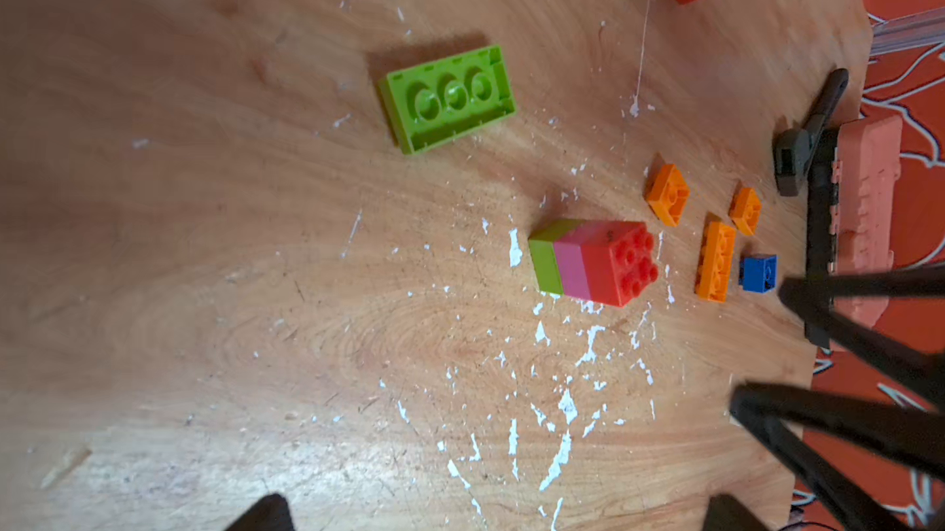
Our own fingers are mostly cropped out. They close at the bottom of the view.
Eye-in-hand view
Tell me the end-effector-frame translation to the long lime green brick near (442, 98). [cm] A rough figure will do. Reply in plain English. Getting the fingertips onto the long lime green brick near (442, 98) requires moving 2 centimeters to the left, 6 centimeters up and 15 centimeters forward.
